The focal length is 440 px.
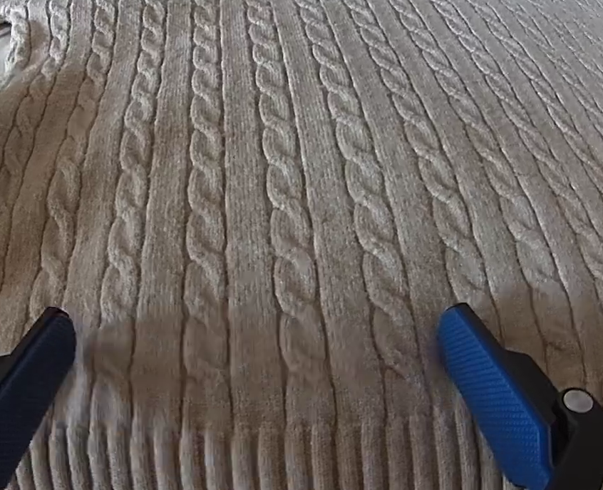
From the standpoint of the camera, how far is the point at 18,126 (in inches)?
5.05

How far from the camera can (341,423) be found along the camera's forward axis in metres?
0.096

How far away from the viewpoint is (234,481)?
3.49 inches

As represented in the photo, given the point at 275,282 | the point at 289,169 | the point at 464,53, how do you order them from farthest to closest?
the point at 464,53 > the point at 289,169 > the point at 275,282

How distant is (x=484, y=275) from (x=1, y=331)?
0.134 metres

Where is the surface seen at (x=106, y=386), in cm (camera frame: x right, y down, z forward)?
(-4.6, 3.6, 9.5)

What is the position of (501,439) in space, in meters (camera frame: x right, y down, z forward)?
(0.041, 0.040, 0.076)

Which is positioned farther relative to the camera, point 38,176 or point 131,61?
point 131,61

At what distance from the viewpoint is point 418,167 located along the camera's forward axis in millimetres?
138

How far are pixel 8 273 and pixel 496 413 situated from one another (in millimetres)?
128

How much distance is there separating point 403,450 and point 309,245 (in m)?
0.060

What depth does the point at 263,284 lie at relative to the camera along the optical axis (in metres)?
0.113

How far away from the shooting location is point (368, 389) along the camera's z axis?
0.333 ft

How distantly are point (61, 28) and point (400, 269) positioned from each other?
200 mm

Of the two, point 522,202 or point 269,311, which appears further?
point 522,202

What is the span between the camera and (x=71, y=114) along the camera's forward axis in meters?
0.142

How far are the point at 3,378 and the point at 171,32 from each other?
0.549 ft

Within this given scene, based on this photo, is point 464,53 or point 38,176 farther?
point 464,53

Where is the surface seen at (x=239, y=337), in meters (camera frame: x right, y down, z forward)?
(-0.015, 0.023, 0.106)

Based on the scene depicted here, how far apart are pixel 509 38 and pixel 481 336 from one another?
176mm

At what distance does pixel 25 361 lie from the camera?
0.075 metres

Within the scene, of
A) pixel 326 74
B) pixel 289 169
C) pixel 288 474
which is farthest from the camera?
pixel 326 74

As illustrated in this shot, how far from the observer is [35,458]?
0.273 ft
